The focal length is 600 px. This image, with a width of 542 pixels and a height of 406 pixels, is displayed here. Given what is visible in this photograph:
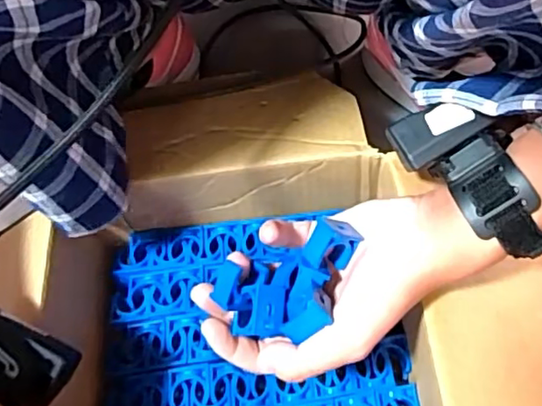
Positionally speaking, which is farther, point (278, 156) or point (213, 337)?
point (278, 156)

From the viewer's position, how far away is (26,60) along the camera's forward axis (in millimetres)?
301

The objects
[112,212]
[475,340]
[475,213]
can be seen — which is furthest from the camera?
[112,212]

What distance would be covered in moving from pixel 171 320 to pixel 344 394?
12.2 cm

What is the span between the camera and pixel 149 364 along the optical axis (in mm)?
400

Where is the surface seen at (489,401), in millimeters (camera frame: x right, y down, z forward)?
(114, 103, 309)

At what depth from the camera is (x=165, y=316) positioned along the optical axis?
0.41m

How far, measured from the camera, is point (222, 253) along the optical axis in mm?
430

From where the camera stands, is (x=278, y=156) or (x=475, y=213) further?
(x=278, y=156)

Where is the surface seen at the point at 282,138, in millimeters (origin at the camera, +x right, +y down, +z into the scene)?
(8, -43, 397)

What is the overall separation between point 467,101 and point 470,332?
126 mm

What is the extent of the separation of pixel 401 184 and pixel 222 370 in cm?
16.3

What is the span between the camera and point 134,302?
0.42 meters

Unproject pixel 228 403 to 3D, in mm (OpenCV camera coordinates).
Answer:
(-25, 122, 384)

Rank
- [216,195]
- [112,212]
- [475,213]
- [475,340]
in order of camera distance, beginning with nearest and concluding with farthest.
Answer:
1. [475,213]
2. [475,340]
3. [112,212]
4. [216,195]

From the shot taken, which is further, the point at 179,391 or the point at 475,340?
the point at 179,391

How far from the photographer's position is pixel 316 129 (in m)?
0.40

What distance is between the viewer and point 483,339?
1.066ft

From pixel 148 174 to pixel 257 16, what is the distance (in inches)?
10.38

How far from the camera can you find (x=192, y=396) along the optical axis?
38.8 cm

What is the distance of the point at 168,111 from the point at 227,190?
72 millimetres

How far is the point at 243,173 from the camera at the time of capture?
1.275ft

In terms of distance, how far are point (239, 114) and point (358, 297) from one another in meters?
0.17
